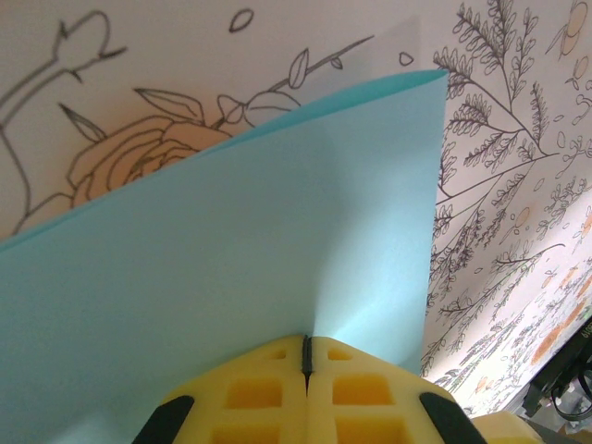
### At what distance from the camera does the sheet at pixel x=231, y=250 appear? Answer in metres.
About 0.066 metres

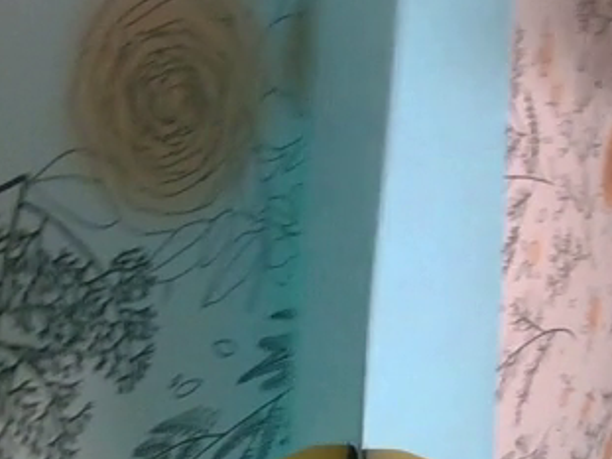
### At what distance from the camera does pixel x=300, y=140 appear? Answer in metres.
About 0.149 metres

